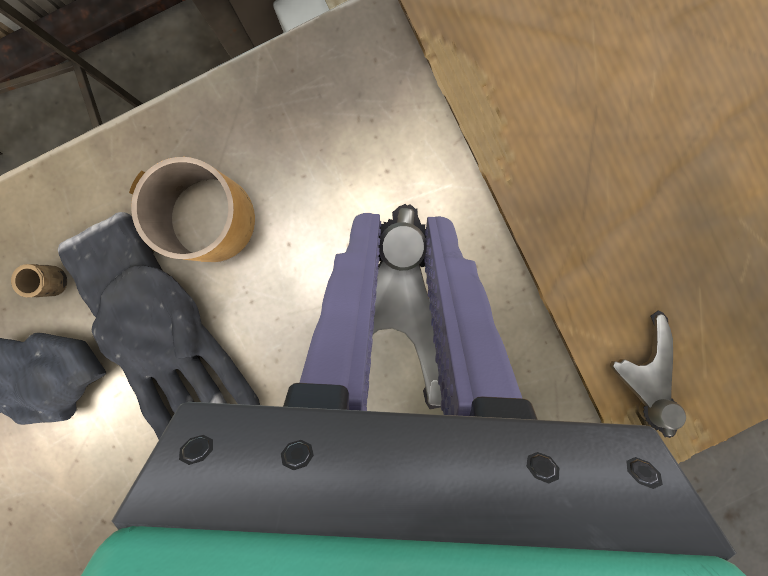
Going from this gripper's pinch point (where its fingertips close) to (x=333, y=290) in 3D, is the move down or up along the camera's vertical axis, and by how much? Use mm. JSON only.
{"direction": "down", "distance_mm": 25}

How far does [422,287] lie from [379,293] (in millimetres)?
19

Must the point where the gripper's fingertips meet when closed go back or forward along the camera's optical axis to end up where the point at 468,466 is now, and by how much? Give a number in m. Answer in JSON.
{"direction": "back", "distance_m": 0.110}

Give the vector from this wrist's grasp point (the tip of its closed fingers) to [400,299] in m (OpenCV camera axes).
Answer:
(-0.001, 0.030, -0.005)

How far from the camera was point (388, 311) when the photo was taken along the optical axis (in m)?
0.16

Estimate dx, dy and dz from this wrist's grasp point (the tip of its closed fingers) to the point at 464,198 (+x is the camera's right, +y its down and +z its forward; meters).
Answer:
(0.055, -0.045, 0.126)

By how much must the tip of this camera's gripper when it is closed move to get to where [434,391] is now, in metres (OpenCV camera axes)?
(0.014, 0.070, -0.001)

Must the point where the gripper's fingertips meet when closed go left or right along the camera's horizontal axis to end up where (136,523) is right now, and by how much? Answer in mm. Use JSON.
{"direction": "left", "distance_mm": 40}

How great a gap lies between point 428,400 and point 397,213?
83 millimetres

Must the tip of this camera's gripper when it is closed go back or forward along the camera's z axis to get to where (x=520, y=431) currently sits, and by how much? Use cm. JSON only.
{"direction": "back", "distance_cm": 10.5}

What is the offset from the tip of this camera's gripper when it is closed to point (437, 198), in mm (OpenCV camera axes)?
(34, -45, 126)

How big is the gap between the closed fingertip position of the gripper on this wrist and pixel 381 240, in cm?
1.9

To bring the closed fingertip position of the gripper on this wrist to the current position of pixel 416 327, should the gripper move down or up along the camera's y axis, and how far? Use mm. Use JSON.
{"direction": "down", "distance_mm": 42}

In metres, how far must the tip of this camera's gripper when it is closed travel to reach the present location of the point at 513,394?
0.10

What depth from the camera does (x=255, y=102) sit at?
0.29 meters

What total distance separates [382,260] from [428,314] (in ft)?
0.10

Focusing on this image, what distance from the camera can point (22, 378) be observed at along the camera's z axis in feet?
0.87

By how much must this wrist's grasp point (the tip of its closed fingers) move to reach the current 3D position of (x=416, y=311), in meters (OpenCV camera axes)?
(0.006, 0.035, -0.005)

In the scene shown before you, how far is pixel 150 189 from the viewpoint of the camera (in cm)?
25.9

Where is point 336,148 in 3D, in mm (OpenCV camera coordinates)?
(-37, -108, 291)
